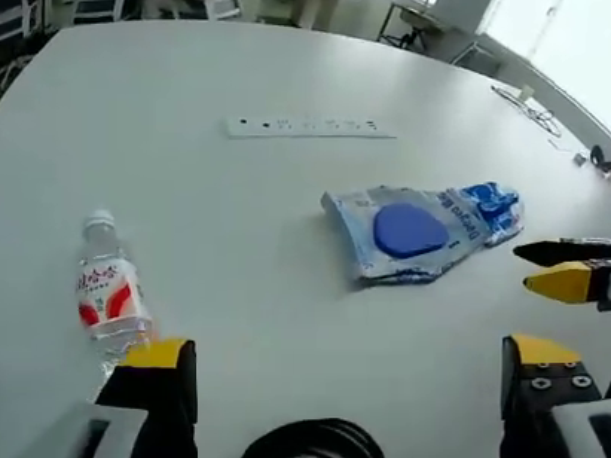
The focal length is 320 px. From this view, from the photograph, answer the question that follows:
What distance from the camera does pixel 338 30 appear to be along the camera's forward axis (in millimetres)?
2937

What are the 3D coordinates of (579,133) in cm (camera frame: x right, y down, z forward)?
(195.3, -66.6, 153.6)

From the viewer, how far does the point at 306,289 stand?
0.948ft

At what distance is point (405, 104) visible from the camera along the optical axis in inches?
25.27

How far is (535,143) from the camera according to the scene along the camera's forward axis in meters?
0.812

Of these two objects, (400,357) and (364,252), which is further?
(364,252)

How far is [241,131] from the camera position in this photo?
0.421 metres

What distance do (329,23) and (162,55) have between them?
301.1 centimetres

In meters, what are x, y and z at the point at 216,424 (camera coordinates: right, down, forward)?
(-0.070, 0.144, 0.193)

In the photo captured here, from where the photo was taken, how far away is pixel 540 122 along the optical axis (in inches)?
41.78

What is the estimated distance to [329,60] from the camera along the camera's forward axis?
708mm

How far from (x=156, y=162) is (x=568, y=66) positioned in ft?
8.759

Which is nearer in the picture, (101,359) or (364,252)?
(101,359)

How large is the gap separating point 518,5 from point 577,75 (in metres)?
0.840

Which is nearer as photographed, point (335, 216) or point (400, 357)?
point (400, 357)

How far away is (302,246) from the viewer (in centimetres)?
32.0

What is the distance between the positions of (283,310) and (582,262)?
0.246 meters

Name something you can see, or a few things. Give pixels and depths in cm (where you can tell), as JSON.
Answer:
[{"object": "blue packet", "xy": [488, 208], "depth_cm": 40.0}, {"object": "white power strip", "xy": [301, 124], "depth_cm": 47.0}, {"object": "white table", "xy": [88, 164], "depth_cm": 31.2}, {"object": "water bottle", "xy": [109, 298]}]
